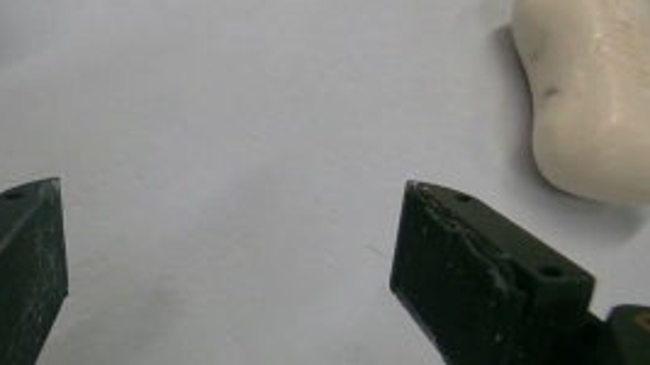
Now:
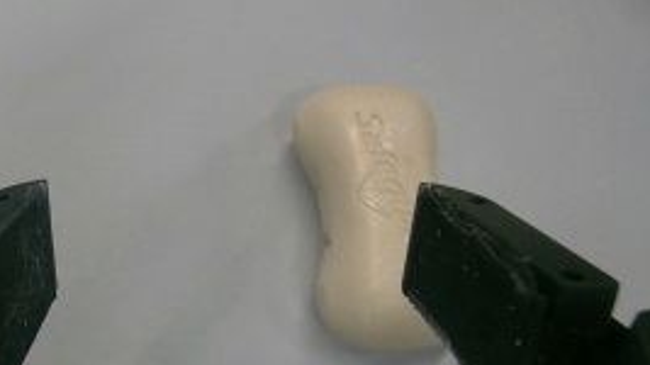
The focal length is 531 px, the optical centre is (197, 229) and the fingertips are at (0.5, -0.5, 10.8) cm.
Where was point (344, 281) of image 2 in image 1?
[579, 115]
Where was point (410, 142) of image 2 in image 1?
[642, 20]
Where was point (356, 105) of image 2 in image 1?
out of view
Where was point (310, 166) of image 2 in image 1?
[530, 37]
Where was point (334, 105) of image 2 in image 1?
out of view
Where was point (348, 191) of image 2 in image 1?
[585, 45]
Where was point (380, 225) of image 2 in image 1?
[619, 75]
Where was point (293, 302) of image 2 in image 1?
[496, 152]
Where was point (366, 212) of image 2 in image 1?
[605, 63]
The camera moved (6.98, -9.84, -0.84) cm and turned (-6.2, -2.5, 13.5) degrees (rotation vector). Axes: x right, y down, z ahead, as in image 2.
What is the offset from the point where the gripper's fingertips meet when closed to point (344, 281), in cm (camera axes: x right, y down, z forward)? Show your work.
In image 1: (579, 115)
Lens distortion: small
Corrected for the turn = (579, 115) rotated by (6.2, 2.5, -13.5) degrees = (584, -48)
Disparity in y = -48 - 281 = -329 px
Pixels from centre = -48 - 229 = -277 px
Depth = (focal length × move down - pixels from centre × move ahead) / disparity = (531 × (-9.84) - (-277) × (-0.84)) / (-329) = (-5225.04 - 232.68) / (-329) = -5457.72 / (-329) = 16.6 cm
Right of the camera = (x - centre x) × depth / focal length = (344 - 197) × 16.6 / 531 = 4.6 cm
Down from the camera = (y - centre y) × depth / focal length = (281 - 229) × 16.6 / 531 = 1.6 cm
Offset = (right, down, depth) - fingertips = (4.6, 1.6, 16.6) - (0.5, -0.5, 10.8) = (4.1, 2.1, 5.8) cm
Would the fingertips close on that exact spot? no
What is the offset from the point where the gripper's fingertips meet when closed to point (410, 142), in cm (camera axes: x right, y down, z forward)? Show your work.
In image 1: (642, 20)
Lens distortion: small
Corrected for the turn = (642, 20) rotated by (6.2, 2.5, -13.5) degrees = (638, -173)
Disparity in y = -173 - 142 = -315 px
Pixels from centre = -173 - 229 = -402 px
Depth = (focal length × move down - pixels from centre × move ahead) / disparity = (531 × (-9.84) - (-402) × (-0.84)) / (-315) = (-5225.04 - 337.68) / (-315) = -5562.72 / (-315) = 17.7 cm
Right of the camera = (x - centre x) × depth / focal length = (410 - 197) × 17.7 / 531 = 7.1 cm
Down from the camera = (y - centre y) × depth / focal length = (142 - 229) × 17.7 / 531 = -2.9 cm
Offset = (right, down, depth) - fingertips = (7.1, -2.9, 17.7) - (0.5, -0.5, 10.8) = (6.6, -2.4, 6.9) cm
Would the fingertips close on that exact spot? no
